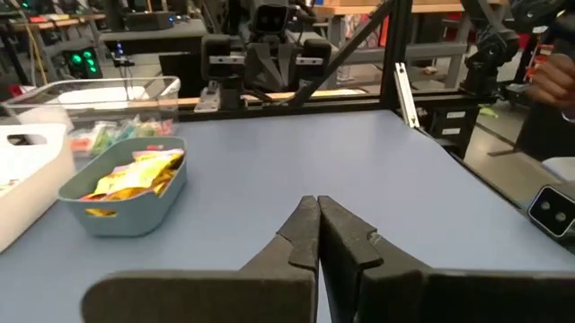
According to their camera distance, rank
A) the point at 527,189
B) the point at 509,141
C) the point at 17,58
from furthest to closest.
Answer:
the point at 17,58
the point at 509,141
the point at 527,189

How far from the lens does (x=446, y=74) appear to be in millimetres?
2714

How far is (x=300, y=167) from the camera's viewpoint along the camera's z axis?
457 mm

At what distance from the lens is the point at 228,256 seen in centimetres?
30.2

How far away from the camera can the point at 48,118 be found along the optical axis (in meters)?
0.470

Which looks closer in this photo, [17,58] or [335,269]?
[335,269]

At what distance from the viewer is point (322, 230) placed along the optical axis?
0.087 m

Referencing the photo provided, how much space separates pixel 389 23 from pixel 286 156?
37.1 centimetres

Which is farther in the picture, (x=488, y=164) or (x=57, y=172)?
(x=488, y=164)

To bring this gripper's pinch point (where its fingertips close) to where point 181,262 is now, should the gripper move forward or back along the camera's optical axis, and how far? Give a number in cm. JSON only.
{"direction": "forward", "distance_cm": 18.6}

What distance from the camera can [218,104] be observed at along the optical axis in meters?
0.663

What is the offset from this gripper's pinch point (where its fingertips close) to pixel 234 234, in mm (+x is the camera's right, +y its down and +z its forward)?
(-72, 60, 221)

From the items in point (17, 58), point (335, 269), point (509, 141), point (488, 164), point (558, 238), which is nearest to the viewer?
point (335, 269)

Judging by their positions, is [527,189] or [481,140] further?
[481,140]

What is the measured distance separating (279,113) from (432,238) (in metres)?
0.433

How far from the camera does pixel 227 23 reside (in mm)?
481

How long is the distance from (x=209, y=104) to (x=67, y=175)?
322 mm

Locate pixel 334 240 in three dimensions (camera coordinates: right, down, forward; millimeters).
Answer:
(12, 21, 79)

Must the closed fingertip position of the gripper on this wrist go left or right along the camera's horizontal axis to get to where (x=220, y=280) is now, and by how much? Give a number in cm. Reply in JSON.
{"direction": "left", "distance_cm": 1.8}

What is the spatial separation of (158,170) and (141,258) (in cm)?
10.7

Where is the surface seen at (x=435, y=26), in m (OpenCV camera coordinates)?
(1.290, -1.227, 2.558)

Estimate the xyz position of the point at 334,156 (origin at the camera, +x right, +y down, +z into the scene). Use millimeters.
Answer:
(74, -14, 485)

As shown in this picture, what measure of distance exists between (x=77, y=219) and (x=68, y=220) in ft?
0.210

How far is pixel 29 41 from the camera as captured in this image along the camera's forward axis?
3.334m

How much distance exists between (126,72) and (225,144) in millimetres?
778

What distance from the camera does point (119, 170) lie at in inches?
15.20

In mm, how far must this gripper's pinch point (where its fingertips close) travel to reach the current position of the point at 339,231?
34
